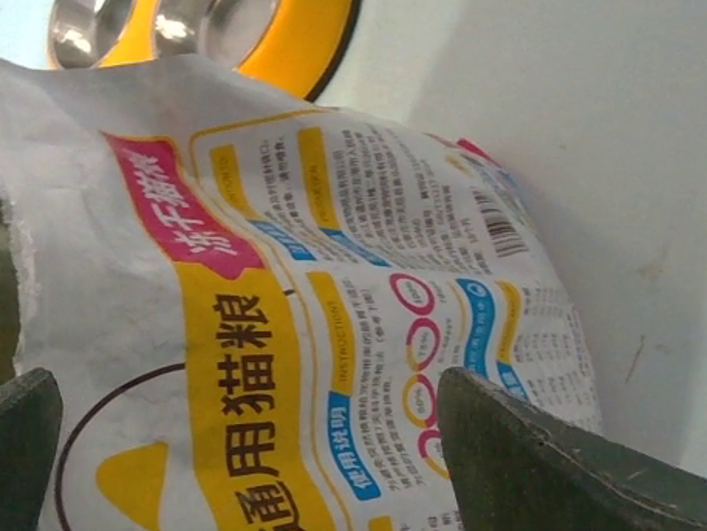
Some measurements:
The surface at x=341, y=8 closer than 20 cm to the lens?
no
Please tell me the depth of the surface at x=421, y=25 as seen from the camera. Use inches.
18.5 in
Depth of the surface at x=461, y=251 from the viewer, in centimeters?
26.9 cm
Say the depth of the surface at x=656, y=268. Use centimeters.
36.8 cm
